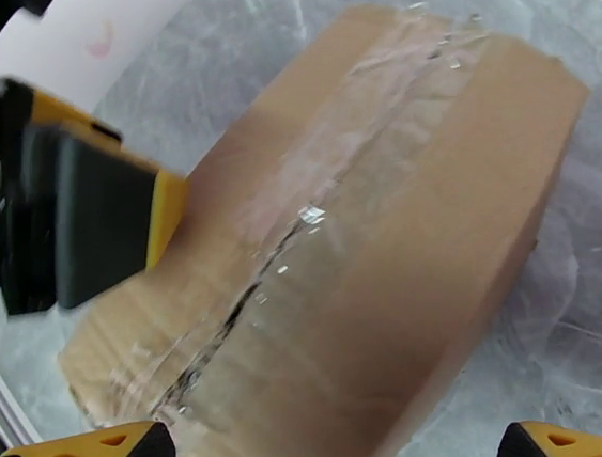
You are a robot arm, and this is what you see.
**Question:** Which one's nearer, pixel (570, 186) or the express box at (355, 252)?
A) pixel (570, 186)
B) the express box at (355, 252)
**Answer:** B)

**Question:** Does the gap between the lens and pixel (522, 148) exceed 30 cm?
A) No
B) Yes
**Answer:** A)

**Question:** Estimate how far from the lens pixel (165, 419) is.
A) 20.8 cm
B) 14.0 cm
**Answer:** B)

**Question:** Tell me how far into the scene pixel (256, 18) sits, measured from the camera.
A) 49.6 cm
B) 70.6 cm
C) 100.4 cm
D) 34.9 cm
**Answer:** A)

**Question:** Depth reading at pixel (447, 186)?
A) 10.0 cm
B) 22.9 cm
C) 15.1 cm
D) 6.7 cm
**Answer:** C)

